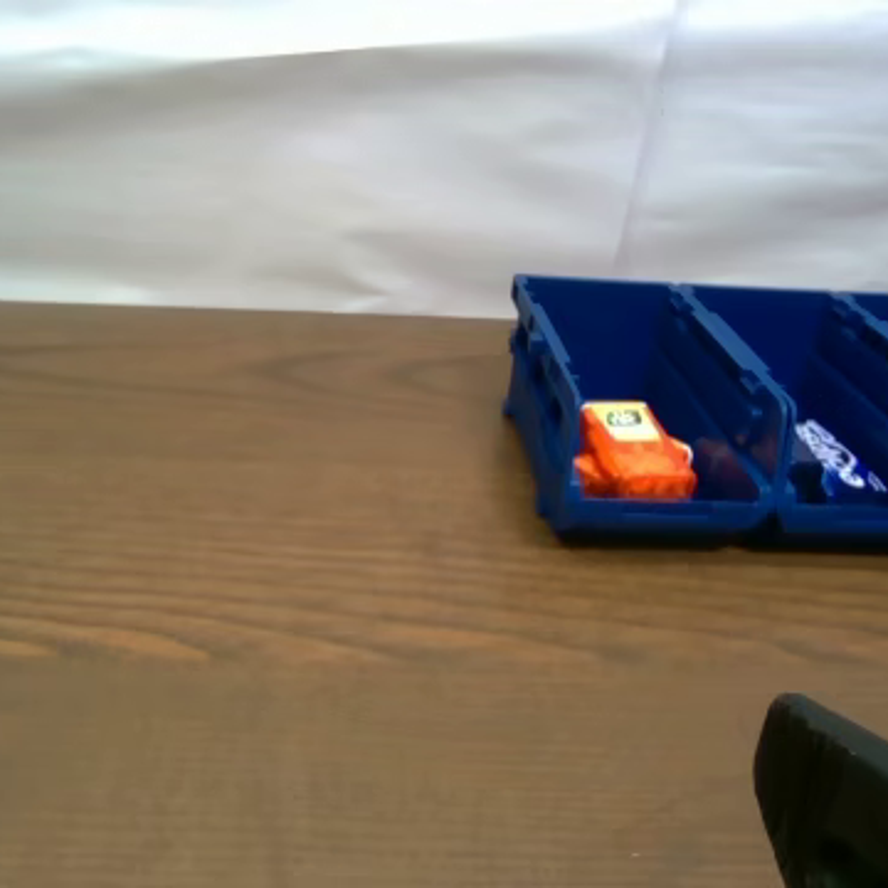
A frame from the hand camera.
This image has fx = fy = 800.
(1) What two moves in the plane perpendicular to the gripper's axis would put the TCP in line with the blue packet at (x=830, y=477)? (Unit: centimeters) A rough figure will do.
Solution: right: 22 cm / down: 12 cm
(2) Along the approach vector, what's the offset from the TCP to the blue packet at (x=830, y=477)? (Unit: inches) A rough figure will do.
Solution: roughly 11 in
